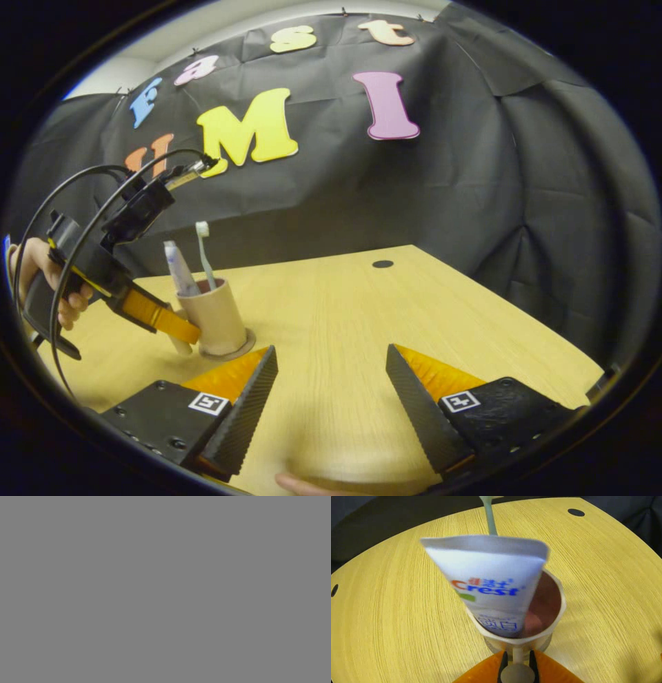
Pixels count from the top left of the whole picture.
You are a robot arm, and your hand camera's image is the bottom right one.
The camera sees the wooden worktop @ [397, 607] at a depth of 29.9cm.
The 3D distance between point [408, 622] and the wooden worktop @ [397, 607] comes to 6.2cm.
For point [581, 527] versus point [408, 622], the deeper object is point [581, 527].
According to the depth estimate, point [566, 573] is 28.2cm from the camera.
